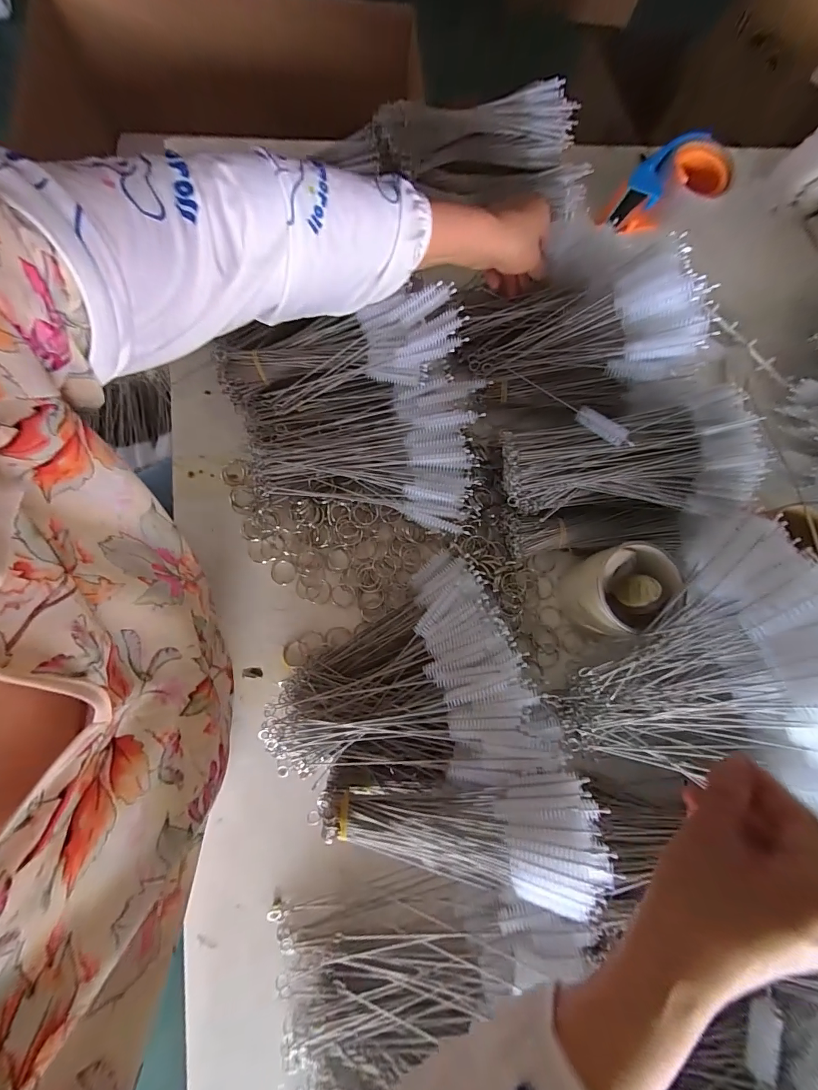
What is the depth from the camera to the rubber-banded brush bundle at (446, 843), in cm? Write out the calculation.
Edges: (323, 792), (613, 887)
Real size parallel to the image plane ≈ 22.8 cm
Size in the image = √((613 - 323)² + (887 - 792)²) = 305 px
Focal length ≈ 400 px
Depth = focal length × real size / size in the image = 400 × 22.8 / 305 = 29.9 cm
